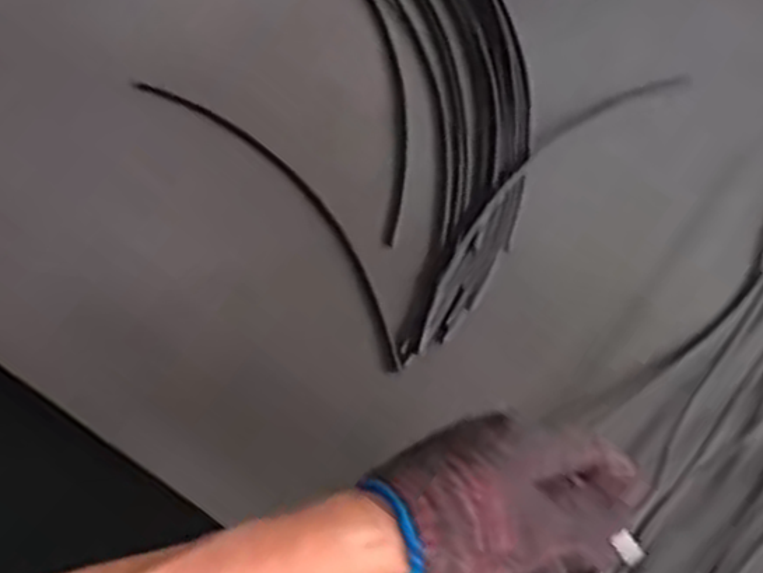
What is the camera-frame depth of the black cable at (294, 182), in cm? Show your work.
Edges: (137, 80), (398, 370)
Physical span parallel to the image plane: about 26.1 cm
Span in the image = sqrt((398 - 137)^2 + (370 - 80)^2) = 390 px
Focal length: about 1030 px
Depth = focal length * physical span / span in the image = 1030 * 26.1 / 390 = 68.9 cm
